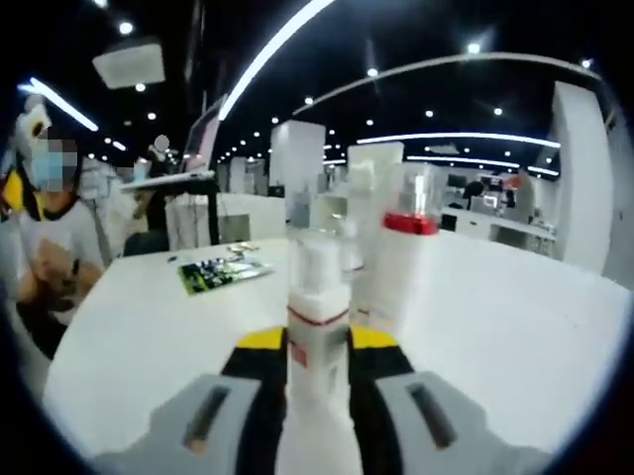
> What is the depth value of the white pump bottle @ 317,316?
3.7 in or so.
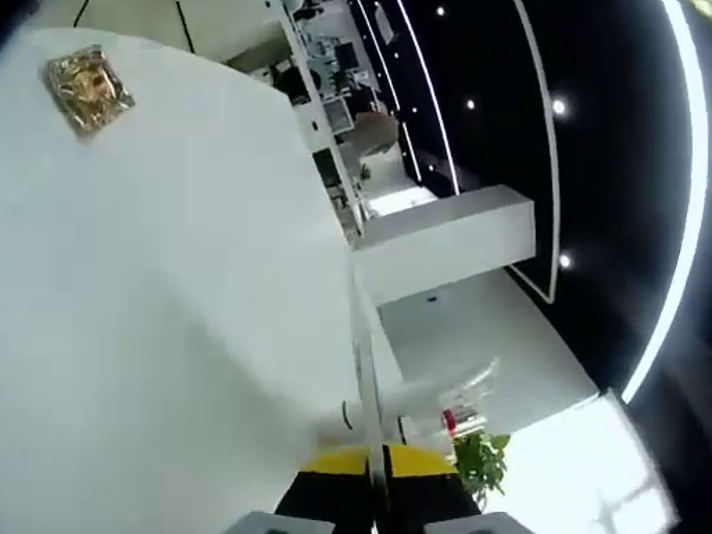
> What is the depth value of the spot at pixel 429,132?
202.7 in or so.
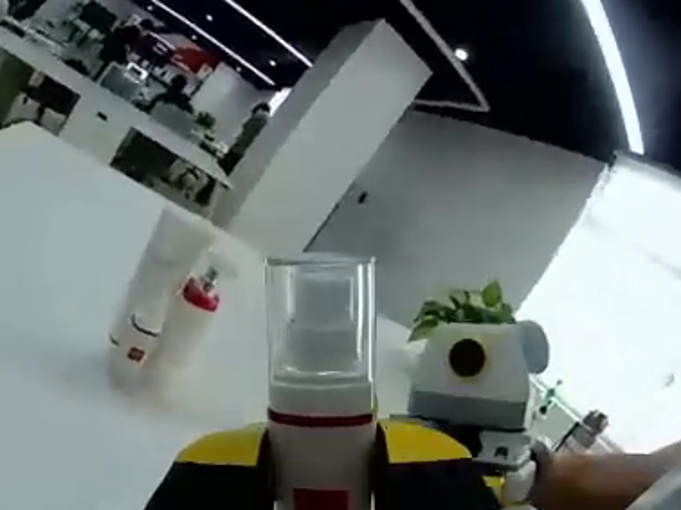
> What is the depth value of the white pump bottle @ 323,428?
3.6 in or so.
